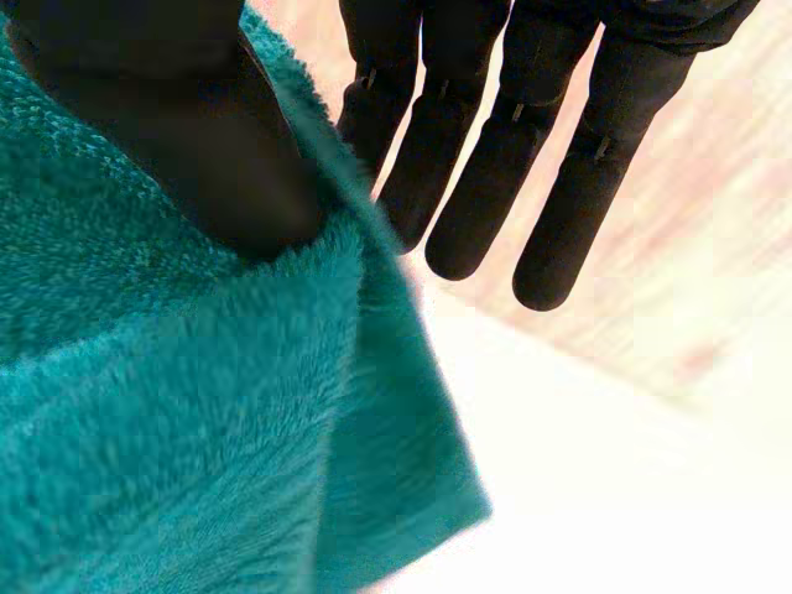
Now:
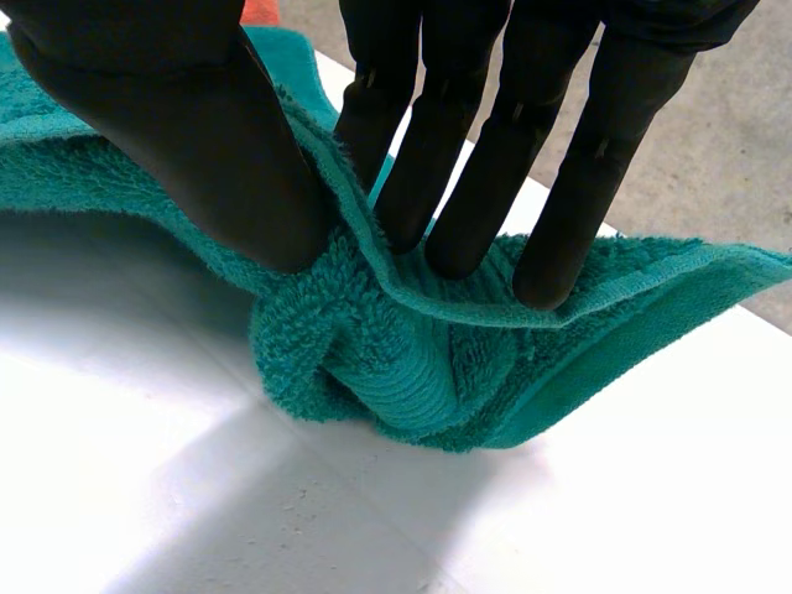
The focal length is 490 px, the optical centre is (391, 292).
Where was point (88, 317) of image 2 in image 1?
out of view
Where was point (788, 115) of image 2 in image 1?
out of view
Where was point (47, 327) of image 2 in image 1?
out of view
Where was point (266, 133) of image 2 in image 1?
on the gripper
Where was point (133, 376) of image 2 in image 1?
out of view
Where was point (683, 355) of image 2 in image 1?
out of view
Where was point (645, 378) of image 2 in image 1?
out of view
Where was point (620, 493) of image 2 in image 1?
out of view
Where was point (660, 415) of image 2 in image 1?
out of view
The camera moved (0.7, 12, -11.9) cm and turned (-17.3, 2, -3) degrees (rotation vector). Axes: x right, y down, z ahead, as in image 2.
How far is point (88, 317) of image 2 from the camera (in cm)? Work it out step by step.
Match in image 1: out of view, so can't triangulate
Estimated depth ≈ 17.5 cm
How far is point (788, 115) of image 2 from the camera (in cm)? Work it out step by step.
Match in image 1: out of view, so can't triangulate
Estimated depth ≈ 49.1 cm
